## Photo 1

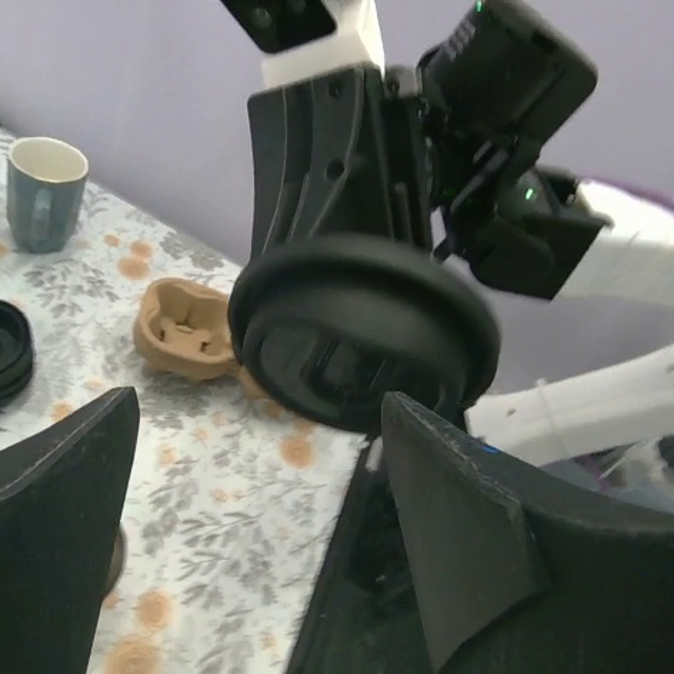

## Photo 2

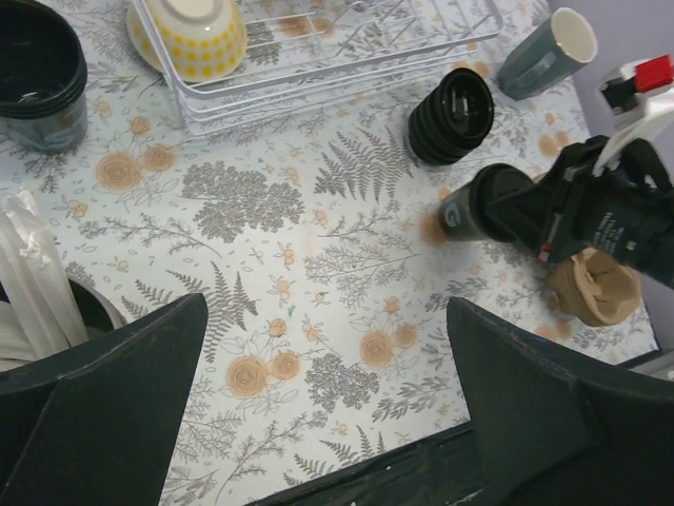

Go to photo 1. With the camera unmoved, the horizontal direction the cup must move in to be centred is right.
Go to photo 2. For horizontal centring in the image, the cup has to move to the left.
